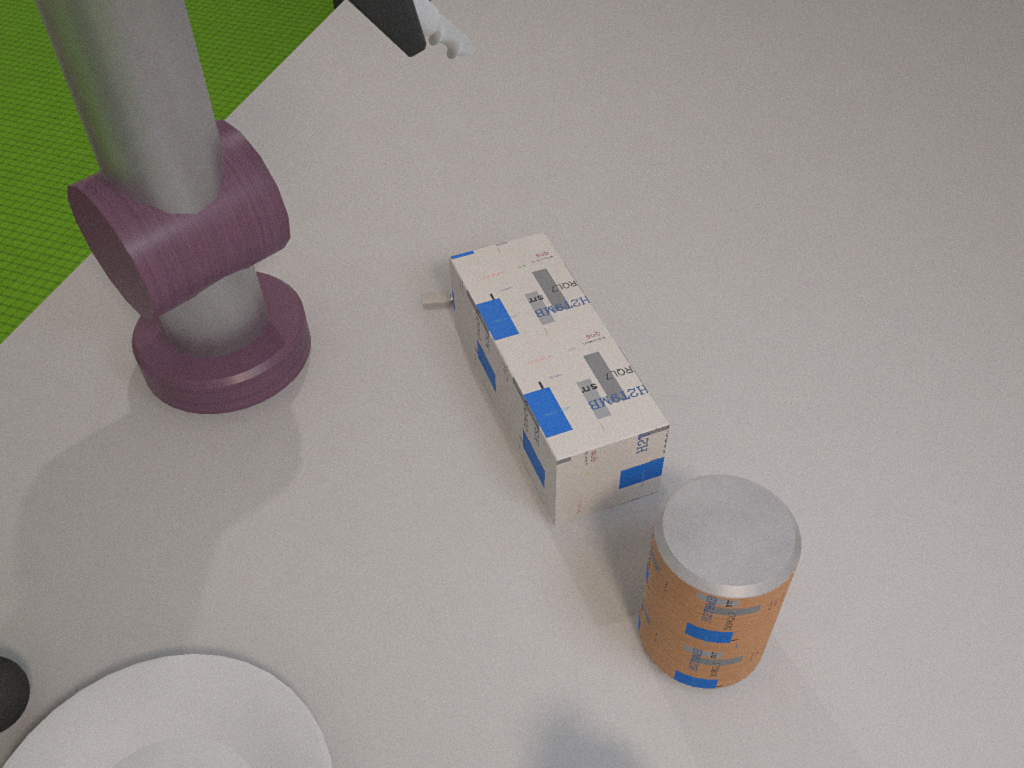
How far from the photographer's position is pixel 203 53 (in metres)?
2.777

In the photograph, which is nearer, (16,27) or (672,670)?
(672,670)

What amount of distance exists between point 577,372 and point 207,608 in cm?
27.1

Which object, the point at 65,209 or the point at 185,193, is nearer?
the point at 185,193

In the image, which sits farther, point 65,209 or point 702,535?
point 65,209

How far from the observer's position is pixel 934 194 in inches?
33.02

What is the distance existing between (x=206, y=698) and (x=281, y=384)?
0.782 ft

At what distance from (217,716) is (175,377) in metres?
0.244

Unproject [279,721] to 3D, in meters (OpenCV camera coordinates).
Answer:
(-0.126, 0.182, 0.512)

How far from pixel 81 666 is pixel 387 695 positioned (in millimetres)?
182

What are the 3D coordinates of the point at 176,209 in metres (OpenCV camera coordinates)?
(-0.204, -0.106, 0.577)

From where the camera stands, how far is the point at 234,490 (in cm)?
63.6

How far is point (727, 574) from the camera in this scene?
46.1 centimetres

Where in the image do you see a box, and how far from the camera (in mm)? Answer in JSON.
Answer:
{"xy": [557, 379], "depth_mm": 602}

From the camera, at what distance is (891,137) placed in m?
0.899

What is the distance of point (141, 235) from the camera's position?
0.568 metres

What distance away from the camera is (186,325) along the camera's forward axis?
0.649m

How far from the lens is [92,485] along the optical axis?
0.642 metres
